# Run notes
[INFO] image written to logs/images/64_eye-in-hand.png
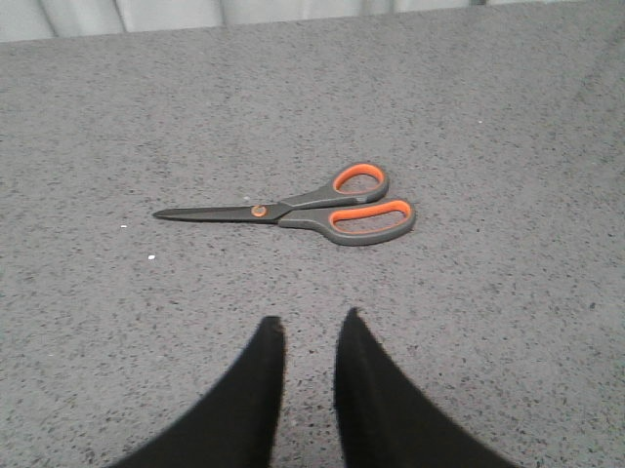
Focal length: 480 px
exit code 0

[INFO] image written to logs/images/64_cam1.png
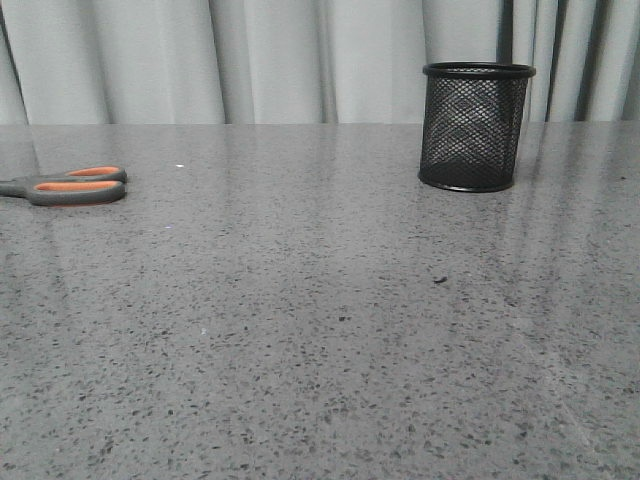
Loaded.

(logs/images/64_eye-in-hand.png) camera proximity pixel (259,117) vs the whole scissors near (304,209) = whole scissors near (304,209)
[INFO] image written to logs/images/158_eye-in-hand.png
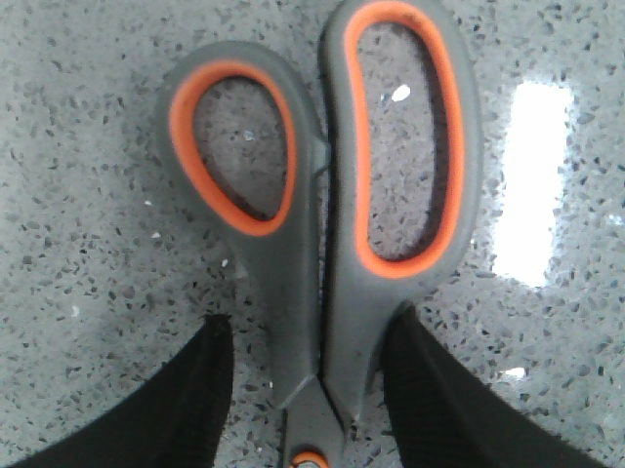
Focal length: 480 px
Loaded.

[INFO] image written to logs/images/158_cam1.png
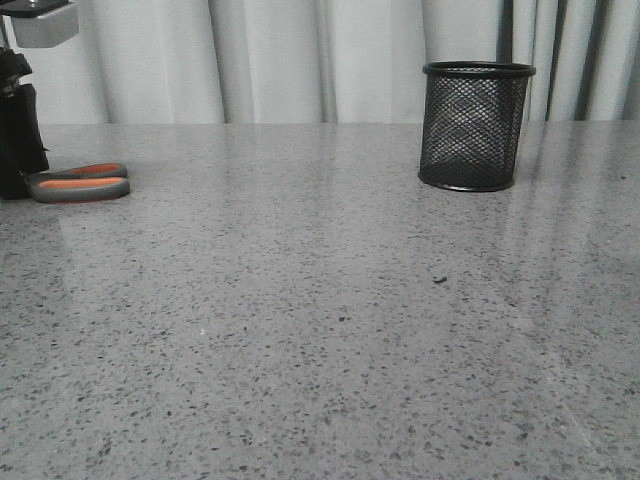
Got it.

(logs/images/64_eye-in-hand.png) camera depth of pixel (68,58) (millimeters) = 493
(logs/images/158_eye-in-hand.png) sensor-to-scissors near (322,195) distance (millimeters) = 118
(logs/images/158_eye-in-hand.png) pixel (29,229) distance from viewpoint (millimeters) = 134
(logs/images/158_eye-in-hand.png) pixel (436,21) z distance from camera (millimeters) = 107
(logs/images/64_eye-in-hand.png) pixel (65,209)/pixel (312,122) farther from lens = pixel (312,122)
